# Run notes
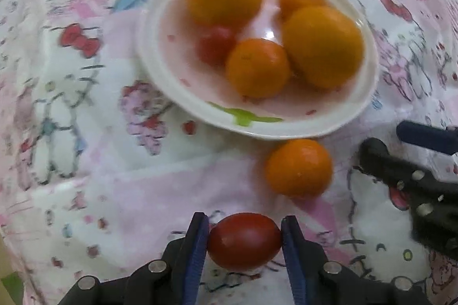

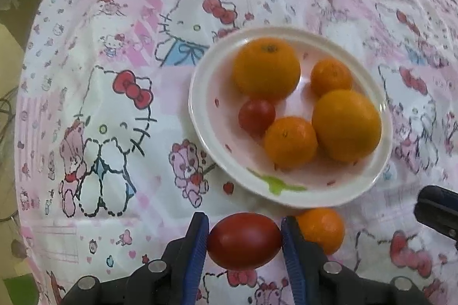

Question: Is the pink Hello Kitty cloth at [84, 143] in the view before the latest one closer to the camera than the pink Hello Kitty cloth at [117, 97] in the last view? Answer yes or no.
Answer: Yes

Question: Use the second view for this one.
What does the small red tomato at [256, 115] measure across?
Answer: Roughly 2.9 centimetres

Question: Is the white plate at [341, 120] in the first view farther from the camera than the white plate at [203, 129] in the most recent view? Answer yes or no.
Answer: No

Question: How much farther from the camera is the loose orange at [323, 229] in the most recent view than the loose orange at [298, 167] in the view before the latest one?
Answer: 2.4 centimetres

